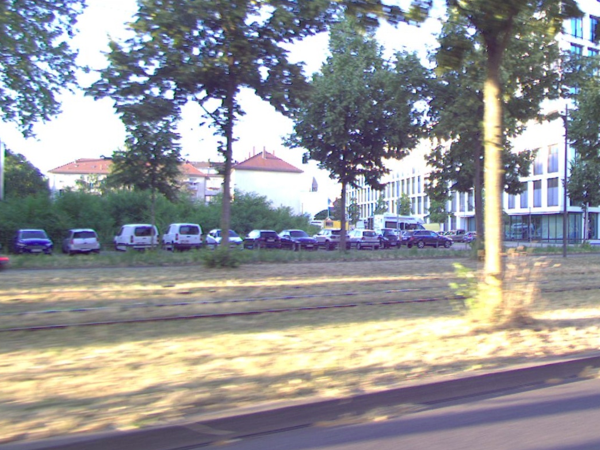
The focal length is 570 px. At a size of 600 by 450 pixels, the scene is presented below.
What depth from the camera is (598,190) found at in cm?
3840

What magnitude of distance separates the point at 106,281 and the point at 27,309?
14.6ft

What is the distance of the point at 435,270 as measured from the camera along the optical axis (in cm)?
1559

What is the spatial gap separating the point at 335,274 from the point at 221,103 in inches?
232

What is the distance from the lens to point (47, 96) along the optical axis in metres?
30.5

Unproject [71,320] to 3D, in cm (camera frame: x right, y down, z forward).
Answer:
(-295, 119, 773)

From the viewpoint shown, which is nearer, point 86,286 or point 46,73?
point 86,286

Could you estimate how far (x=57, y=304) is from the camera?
30.3 ft

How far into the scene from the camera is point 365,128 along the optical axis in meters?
29.5

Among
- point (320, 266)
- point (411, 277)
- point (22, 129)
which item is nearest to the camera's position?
point (411, 277)

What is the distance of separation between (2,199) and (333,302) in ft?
151

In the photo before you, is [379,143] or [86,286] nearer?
[86,286]

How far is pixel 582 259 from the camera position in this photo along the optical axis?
2027cm

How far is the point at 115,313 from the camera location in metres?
8.44

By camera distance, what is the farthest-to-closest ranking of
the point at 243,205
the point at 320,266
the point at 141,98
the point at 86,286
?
the point at 243,205
the point at 320,266
the point at 141,98
the point at 86,286

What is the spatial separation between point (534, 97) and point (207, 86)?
12364mm

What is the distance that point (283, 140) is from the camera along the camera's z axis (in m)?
31.7

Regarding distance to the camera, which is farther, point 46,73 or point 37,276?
point 46,73

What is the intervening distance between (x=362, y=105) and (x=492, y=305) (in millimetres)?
21916

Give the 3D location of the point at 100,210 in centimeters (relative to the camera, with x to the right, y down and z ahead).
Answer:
(-1481, -102, 4431)

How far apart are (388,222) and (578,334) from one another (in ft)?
156

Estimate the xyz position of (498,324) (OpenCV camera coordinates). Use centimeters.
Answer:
(233, 113, 647)

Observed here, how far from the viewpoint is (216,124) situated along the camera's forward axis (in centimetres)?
1673
